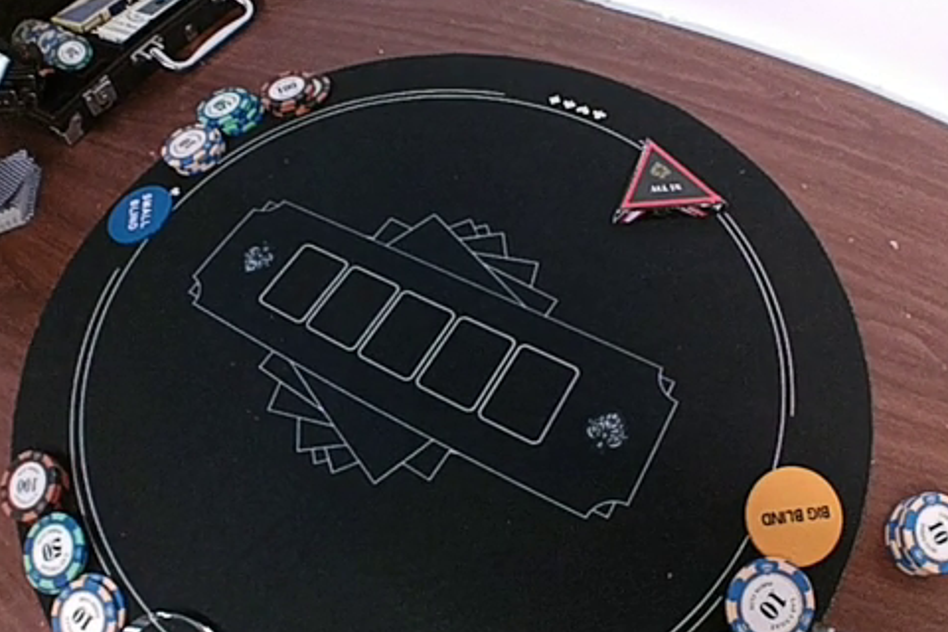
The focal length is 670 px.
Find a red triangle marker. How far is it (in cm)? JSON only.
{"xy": [664, 184], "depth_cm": 38.1}
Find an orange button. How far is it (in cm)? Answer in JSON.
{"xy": [790, 506], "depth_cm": 28.4}
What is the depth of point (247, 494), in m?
0.297
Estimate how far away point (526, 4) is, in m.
0.513
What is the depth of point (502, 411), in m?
0.318
